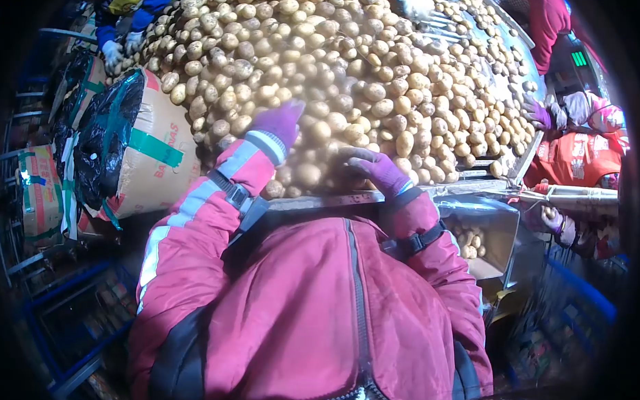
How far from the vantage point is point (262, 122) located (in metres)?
0.426

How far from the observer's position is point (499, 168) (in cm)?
46.9

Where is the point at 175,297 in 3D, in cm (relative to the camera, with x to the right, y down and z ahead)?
(-15.5, 10.4, 17.1)

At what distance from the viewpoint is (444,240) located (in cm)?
33.1

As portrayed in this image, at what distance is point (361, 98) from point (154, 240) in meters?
0.489

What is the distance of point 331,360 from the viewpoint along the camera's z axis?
0.123m

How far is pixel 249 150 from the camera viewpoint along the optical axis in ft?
1.056

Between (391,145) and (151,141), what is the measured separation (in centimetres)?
54.6

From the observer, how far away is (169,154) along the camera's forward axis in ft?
1.266

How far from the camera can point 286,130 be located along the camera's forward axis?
16.19 inches

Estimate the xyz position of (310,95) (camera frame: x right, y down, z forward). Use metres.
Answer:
(-0.021, -0.245, 0.455)

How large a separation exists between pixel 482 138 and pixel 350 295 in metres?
0.570

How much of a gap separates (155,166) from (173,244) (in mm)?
257

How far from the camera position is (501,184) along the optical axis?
1.487ft

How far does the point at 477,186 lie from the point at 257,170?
549 millimetres

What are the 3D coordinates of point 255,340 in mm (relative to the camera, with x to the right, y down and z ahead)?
(-54, 121, 146)

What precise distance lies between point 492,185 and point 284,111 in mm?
588

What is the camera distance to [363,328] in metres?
0.146
